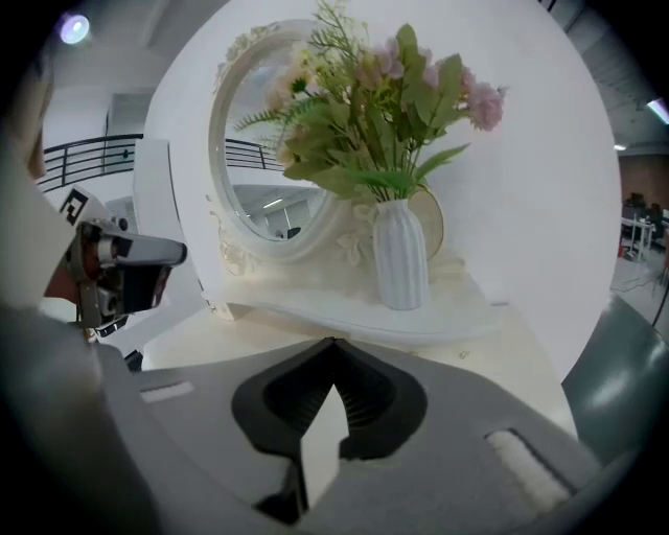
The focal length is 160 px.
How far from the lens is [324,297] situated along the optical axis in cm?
27.6

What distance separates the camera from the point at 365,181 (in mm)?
139

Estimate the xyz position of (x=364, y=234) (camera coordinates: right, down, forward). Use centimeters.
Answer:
(5.1, -5.0, 26.5)

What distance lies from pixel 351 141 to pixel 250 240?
0.39m

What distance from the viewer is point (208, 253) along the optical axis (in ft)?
2.00

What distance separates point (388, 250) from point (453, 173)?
20.1cm

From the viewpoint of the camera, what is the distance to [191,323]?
447 mm

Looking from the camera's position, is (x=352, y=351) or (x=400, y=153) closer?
(x=352, y=351)

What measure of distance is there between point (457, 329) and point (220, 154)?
0.70 meters

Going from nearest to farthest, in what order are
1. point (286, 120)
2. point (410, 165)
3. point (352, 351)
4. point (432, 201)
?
point (352, 351) < point (286, 120) < point (410, 165) < point (432, 201)

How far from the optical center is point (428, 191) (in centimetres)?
19.6

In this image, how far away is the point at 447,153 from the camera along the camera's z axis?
11.1 centimetres

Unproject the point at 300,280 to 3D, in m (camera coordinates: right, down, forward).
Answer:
(-0.082, 0.039, 0.373)

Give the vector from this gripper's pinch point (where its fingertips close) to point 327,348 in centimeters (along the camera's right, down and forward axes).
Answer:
(0.3, 0.0, -1.3)

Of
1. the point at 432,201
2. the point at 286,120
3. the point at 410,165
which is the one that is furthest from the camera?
the point at 432,201

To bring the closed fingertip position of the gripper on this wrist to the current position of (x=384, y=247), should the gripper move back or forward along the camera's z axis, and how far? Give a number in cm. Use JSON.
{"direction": "forward", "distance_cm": 5.9}

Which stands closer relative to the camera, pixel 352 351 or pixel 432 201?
pixel 352 351

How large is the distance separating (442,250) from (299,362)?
24.9cm

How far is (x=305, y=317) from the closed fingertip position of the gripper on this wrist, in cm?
12.5

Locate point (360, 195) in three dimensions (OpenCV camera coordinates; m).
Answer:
(0.028, -0.075, 0.165)

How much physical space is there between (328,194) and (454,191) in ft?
0.71

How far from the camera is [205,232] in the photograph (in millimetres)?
561

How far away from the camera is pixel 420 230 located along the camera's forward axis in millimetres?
157

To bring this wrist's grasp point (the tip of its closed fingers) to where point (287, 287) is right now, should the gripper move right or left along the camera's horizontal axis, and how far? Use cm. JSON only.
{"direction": "left", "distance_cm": 10.7}

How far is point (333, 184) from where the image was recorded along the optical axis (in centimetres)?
14.5

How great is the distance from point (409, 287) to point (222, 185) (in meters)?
0.57
